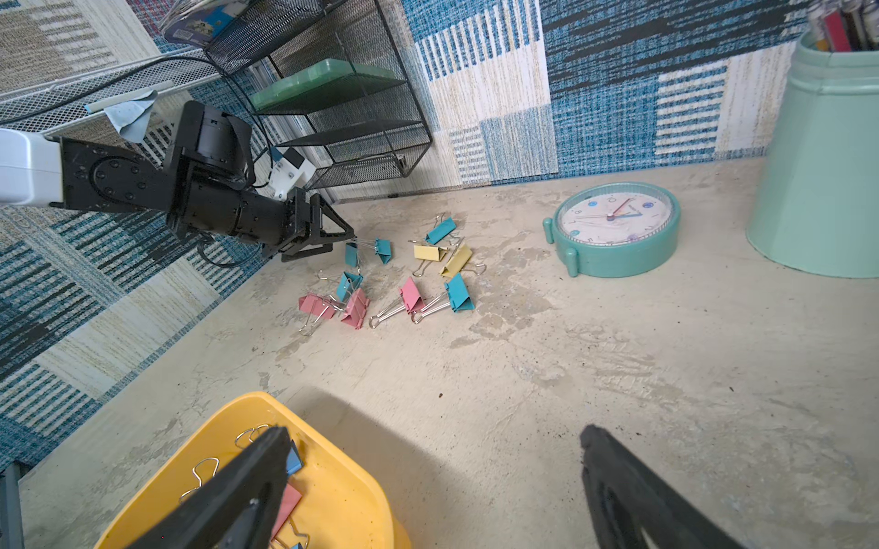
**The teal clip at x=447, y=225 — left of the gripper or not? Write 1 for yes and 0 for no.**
0

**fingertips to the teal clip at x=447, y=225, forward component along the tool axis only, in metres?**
Still 0.436 m.

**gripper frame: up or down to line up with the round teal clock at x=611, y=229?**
Go down.

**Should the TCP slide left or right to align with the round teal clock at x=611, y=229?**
The answer is right.

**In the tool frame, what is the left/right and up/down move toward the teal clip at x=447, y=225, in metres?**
The sideways and vertical offset from the gripper's axis to the teal clip at x=447, y=225 is 0.017 m to the right and 0.079 m down.

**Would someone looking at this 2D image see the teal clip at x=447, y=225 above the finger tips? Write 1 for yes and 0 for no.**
1.

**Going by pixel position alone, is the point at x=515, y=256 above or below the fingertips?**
In the picture, the point at x=515, y=256 is above the fingertips.

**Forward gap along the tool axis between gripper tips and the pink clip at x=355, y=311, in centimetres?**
That'd be 29.6 cm.

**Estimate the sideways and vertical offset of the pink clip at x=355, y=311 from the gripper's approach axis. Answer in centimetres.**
Shift 11.2 cm to the left and 14.8 cm down.

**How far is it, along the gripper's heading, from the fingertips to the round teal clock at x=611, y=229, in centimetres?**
Around 26.1 cm to go.

